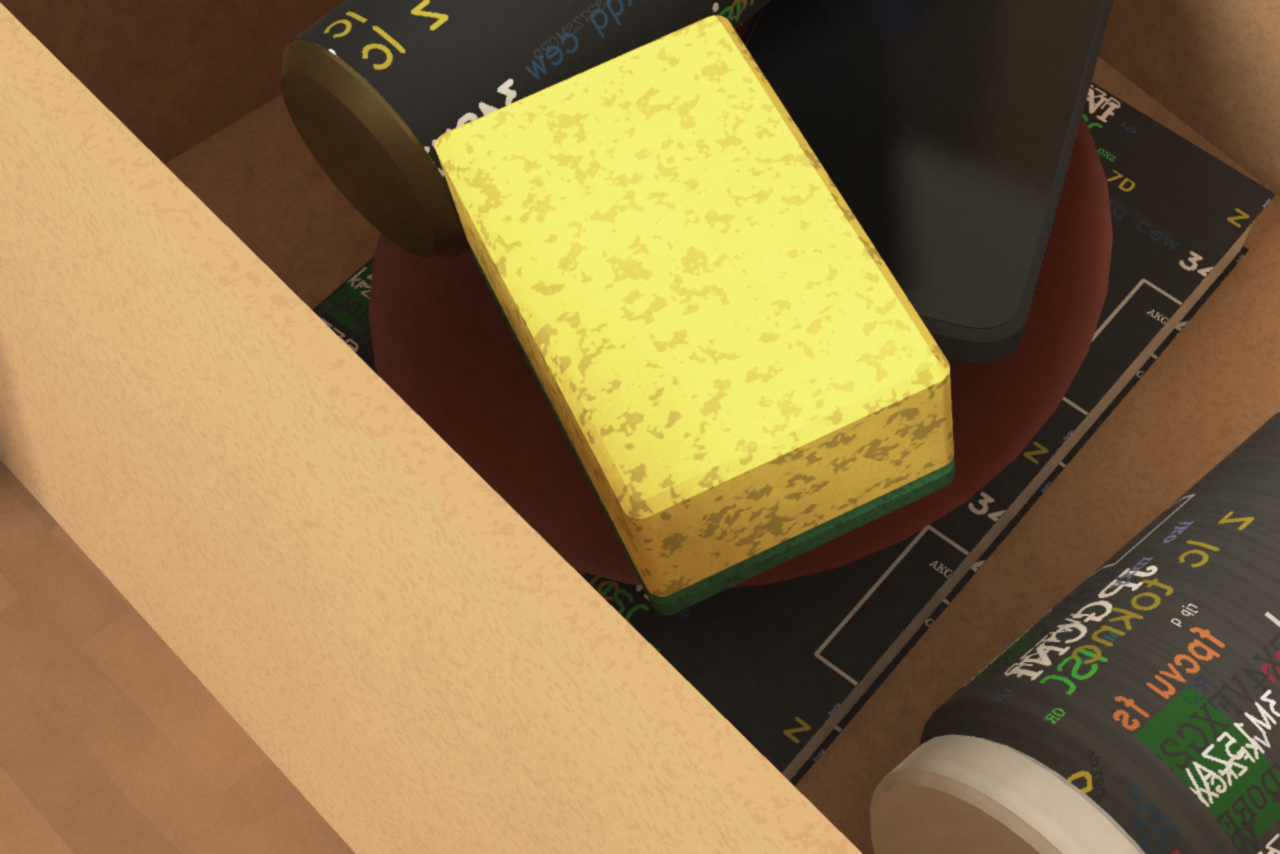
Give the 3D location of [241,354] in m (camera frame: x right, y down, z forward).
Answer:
(-0.062, -0.011, 0.359)

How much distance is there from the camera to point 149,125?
1.833ft

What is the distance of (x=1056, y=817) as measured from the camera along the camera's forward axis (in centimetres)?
40.8

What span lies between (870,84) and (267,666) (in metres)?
0.172

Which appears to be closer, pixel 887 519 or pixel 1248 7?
pixel 887 519

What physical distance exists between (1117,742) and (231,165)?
0.903 ft

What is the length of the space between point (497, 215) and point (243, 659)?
0.385ft

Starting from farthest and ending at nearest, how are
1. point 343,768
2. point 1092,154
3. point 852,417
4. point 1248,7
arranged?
point 1248,7 → point 1092,154 → point 343,768 → point 852,417

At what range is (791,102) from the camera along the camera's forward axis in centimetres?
47.4

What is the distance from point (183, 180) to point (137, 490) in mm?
141

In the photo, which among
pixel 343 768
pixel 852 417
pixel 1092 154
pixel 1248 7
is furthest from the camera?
pixel 1248 7

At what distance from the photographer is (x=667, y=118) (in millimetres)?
405

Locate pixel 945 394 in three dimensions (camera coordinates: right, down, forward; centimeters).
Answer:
(5.0, -0.5, 37.6)

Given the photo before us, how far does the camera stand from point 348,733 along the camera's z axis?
17.06 inches

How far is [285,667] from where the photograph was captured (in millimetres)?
441

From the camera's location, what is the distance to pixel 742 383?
374mm

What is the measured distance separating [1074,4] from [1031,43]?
20 millimetres

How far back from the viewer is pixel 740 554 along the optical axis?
389 millimetres

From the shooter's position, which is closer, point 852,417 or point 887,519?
point 852,417

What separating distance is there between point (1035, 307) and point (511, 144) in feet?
0.440

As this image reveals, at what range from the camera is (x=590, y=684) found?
325 millimetres

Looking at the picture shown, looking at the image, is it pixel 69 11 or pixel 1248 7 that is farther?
pixel 1248 7

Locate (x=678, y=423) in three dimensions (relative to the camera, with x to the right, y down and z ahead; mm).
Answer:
(6, -1, 372)
